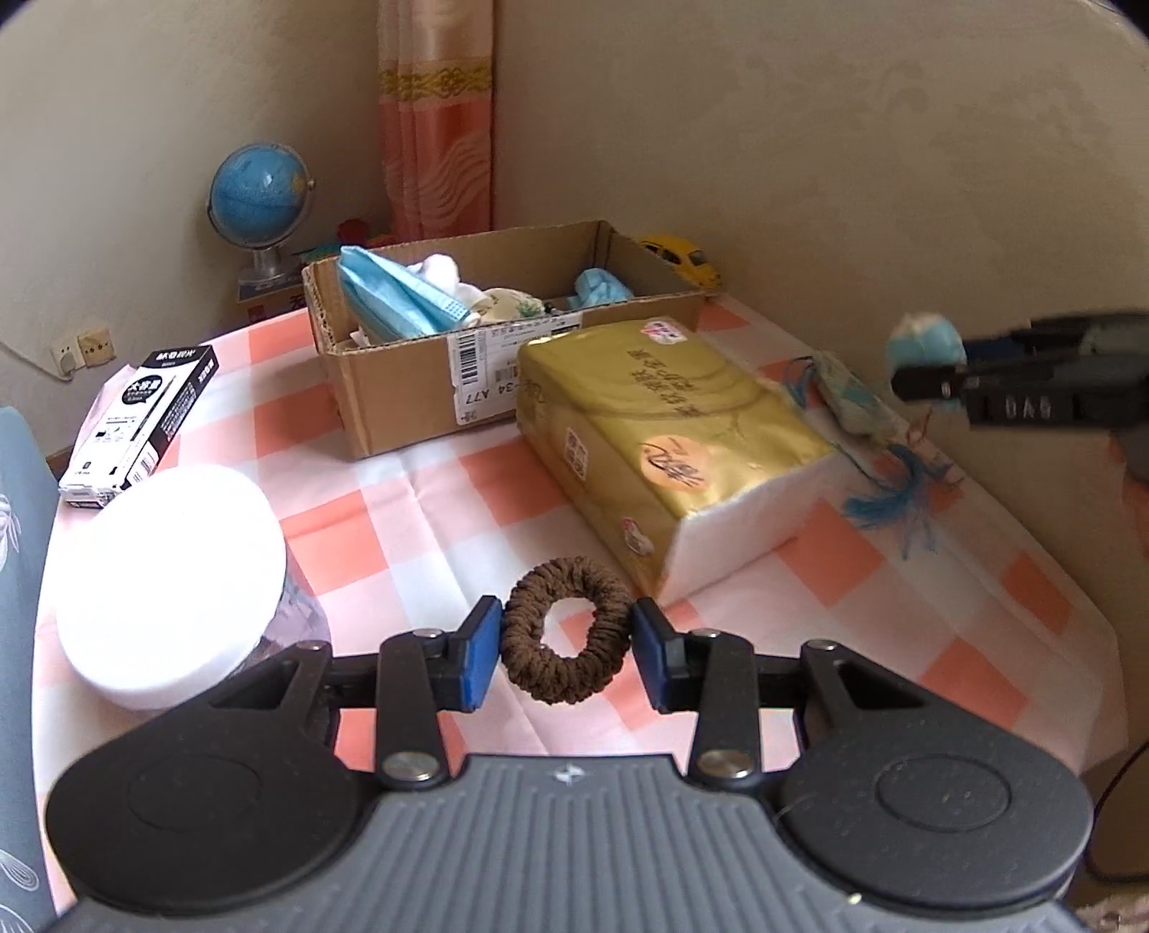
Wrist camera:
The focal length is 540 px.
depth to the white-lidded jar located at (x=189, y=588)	14.0 centimeters
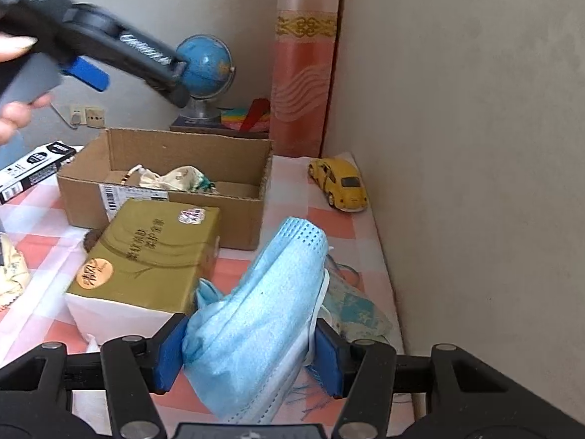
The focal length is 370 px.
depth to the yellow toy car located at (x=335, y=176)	45.8 centimeters
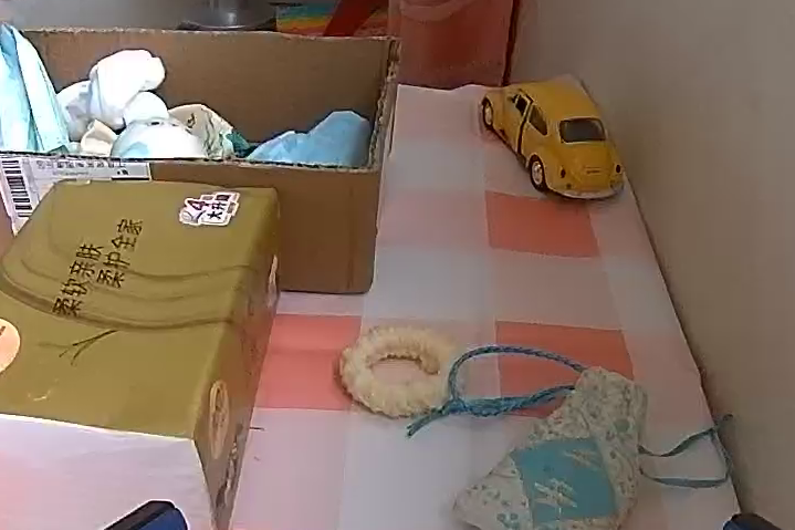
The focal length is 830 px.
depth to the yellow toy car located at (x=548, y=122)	43.8 centimeters
